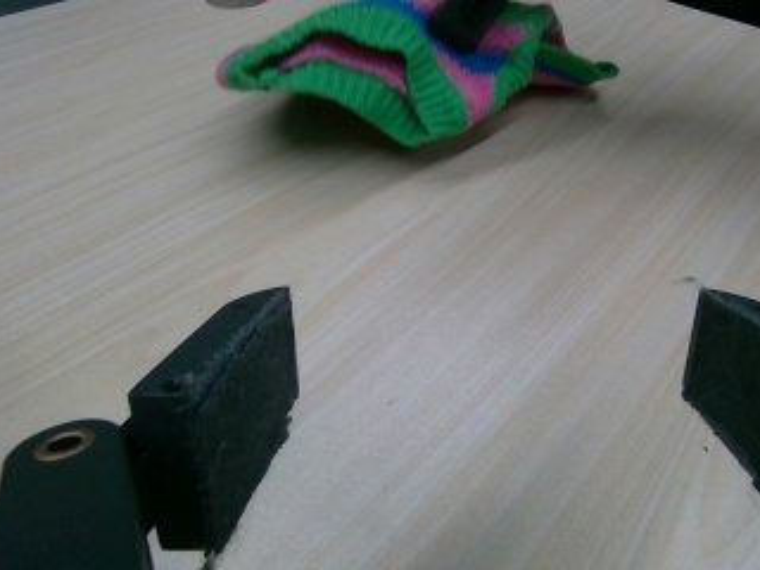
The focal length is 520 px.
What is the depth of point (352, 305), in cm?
20.7
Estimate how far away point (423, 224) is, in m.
0.239
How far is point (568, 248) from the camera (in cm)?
23.2
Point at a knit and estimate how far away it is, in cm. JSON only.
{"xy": [357, 55], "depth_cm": 24.1}
